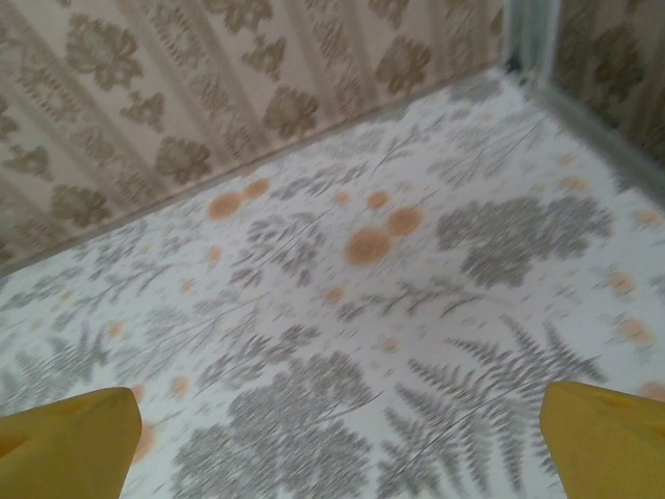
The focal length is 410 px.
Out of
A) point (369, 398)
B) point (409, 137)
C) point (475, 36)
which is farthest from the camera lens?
point (475, 36)

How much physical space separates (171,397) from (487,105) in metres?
0.412

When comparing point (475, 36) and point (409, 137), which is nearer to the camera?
point (409, 137)

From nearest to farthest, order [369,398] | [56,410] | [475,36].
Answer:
[56,410] < [369,398] < [475,36]

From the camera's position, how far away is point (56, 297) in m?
0.438

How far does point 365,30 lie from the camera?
0.428 m

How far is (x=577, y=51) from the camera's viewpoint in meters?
0.412

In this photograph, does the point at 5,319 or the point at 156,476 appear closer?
the point at 156,476

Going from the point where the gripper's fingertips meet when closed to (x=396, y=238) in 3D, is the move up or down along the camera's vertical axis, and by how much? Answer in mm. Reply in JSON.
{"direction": "up", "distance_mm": 45}

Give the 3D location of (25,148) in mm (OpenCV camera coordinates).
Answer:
(-329, -107, 425)

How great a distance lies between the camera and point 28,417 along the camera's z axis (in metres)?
0.076

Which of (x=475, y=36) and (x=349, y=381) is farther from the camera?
(x=475, y=36)

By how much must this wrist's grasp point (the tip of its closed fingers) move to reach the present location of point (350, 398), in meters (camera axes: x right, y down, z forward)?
(0.009, 0.069, 0.191)

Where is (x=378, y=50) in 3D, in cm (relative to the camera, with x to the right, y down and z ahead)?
(4.8, -22.0, 44.7)

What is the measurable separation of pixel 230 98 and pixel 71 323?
0.288 meters

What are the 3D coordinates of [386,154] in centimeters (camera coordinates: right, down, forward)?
(5.3, -9.9, 42.6)

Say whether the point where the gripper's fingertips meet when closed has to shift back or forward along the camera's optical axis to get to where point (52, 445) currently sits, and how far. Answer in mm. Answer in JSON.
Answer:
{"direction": "back", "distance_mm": 26}

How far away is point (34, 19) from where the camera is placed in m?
0.352

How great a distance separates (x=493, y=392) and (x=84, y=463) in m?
0.244

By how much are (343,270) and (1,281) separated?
0.433 meters

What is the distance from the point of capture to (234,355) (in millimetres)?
332

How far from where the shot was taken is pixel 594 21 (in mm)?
377

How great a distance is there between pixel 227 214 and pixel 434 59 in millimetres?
299

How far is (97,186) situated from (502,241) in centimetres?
44.9

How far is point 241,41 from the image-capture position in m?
0.405

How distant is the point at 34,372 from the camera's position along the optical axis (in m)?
0.382

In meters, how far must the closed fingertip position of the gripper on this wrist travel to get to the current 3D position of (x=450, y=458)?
0.190
